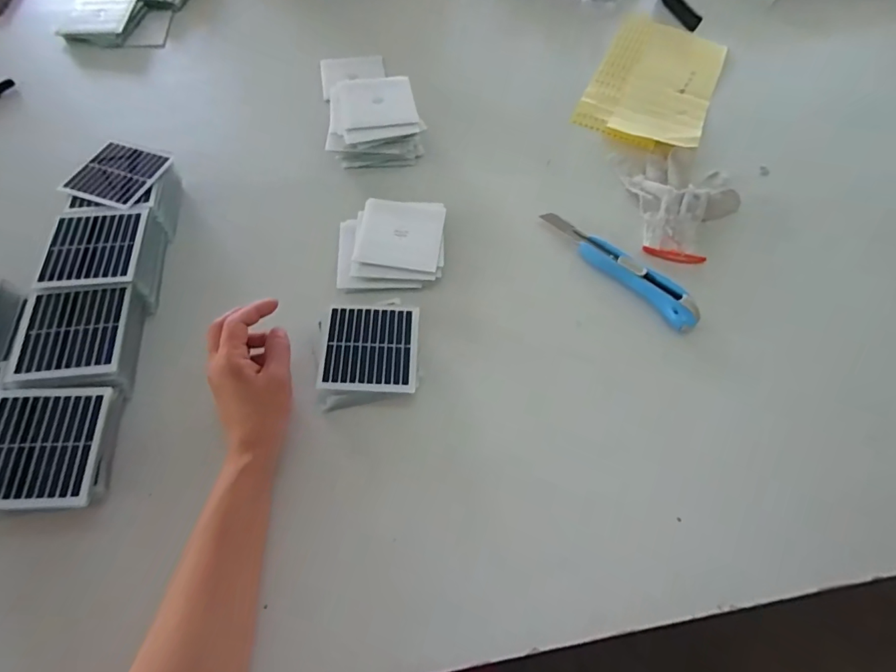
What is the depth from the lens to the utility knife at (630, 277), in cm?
52.0
